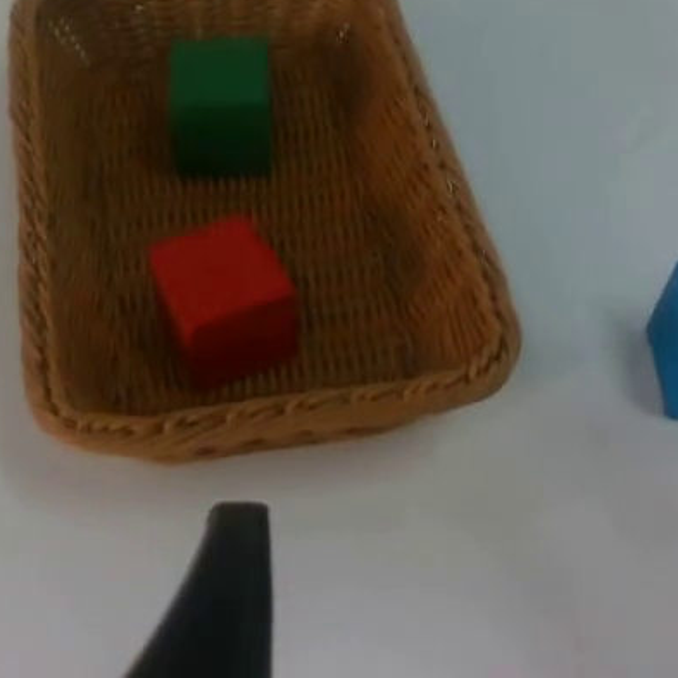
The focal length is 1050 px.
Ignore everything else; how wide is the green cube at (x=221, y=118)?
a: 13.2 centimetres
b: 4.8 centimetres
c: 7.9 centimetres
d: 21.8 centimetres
b
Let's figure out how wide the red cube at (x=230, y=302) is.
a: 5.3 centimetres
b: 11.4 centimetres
a
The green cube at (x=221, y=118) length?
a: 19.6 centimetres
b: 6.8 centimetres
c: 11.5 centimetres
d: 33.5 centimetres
b
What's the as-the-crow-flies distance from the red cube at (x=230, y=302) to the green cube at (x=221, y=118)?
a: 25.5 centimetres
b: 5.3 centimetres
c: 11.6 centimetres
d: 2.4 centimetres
c
